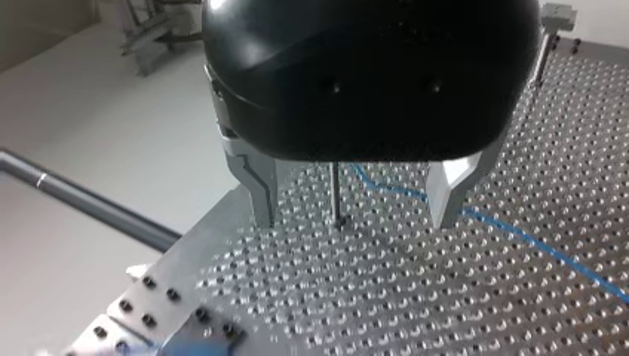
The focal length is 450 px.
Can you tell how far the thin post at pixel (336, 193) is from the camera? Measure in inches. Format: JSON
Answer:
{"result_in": 17.6}
